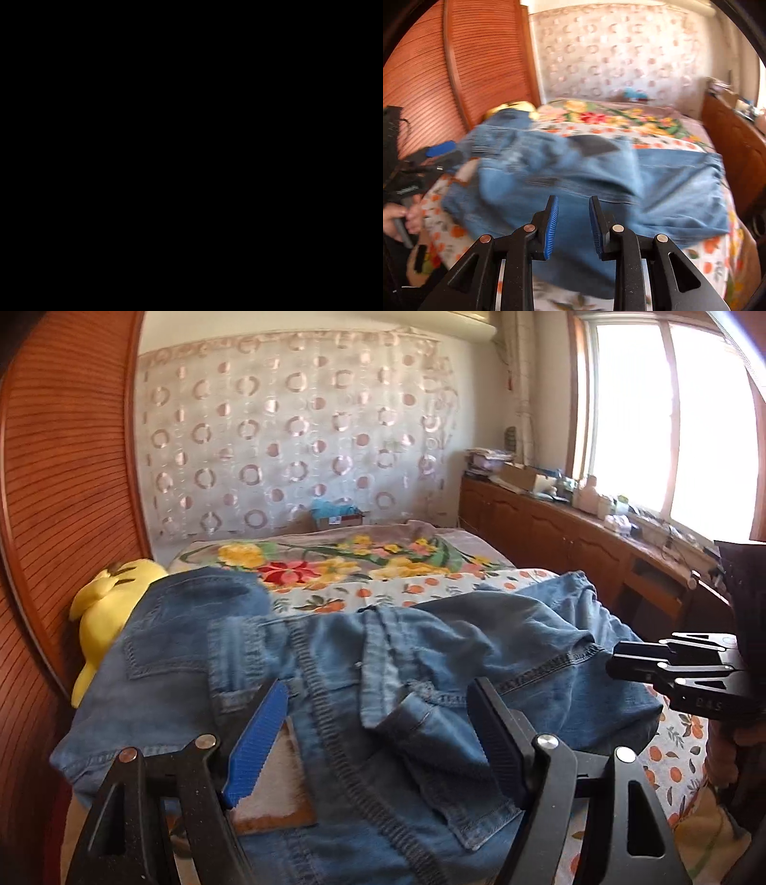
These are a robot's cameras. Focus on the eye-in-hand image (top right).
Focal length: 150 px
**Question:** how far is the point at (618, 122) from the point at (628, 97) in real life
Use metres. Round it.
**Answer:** About 0.91m apart.

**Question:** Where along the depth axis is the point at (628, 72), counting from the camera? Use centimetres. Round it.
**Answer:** The camera is 150cm from the point at (628, 72).

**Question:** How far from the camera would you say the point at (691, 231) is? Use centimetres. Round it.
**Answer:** Looks like 13cm.

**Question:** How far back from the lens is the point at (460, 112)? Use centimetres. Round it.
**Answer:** 66cm, roughly.

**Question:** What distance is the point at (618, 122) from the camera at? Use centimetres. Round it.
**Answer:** Its depth is about 94cm.

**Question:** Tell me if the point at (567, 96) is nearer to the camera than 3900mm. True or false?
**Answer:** true

